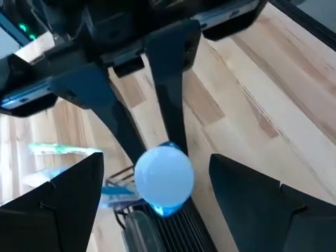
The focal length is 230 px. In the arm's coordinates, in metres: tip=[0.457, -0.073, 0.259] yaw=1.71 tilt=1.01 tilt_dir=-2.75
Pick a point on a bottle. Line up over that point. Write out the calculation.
Bottle: pixel (164, 176)
Where the gripper would land: (214, 240)
Offset right in the picture ≈ 0.009 m, ignoring height (the point only appears left of the landing spot because of the viewpoint)
Offset up in the picture ≈ -0.014 m, ignoring height (the point only appears above the landing spot because of the viewpoint)
Picture right, in the arm's axes = (cos(yaw), sin(yaw)) = (cos(1.71), sin(1.71)) = (-0.139, 0.990)
Picture up, in the arm's axes = (-sin(yaw), cos(yaw)) = (-0.990, -0.139)
Move = offset right * picture right + offset up * picture up = 0.009 * (-0.139, 0.990) + (-0.014) * (-0.990, -0.139) = (0.013, 0.011) m
Goal = tip + move = (0.457, -0.073) + (0.013, 0.011) = (0.470, -0.062) m
Distance to move = sqrt(0.013^2 + 0.011^2) = 0.017 m
Lined up before the move (within 0.02 m)? 0.017 < 0.02, so yes
